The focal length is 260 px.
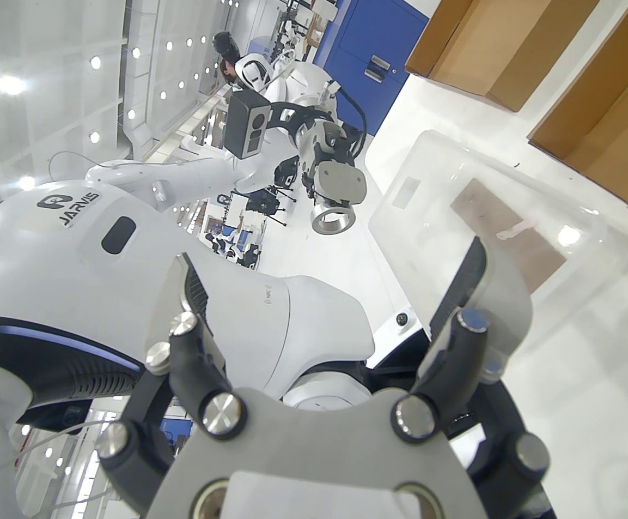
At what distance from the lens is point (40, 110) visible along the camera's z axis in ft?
10.55

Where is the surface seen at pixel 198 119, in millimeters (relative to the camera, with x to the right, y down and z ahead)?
(-2738, -3354, 5923)

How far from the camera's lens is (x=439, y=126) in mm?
504

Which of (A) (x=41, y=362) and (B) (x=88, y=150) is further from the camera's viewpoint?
(B) (x=88, y=150)

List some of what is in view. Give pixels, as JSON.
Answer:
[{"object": "clear tray", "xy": [438, 163]}]

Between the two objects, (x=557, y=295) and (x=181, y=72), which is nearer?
(x=557, y=295)

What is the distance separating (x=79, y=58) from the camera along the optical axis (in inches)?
133.09

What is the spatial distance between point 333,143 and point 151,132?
695.0 centimetres

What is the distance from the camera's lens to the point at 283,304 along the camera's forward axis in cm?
46.0

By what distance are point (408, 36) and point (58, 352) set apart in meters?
1.75

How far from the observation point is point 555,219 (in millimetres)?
292

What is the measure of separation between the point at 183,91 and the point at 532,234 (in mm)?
7639

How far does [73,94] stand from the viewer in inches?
140.61

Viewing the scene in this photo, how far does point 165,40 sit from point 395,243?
6.86 metres

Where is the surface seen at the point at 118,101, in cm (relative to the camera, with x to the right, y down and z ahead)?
(-357.8, -288.6, 433.7)

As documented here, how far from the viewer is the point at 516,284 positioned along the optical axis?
0.08 meters

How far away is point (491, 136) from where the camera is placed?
1.282 feet

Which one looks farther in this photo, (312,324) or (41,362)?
(312,324)
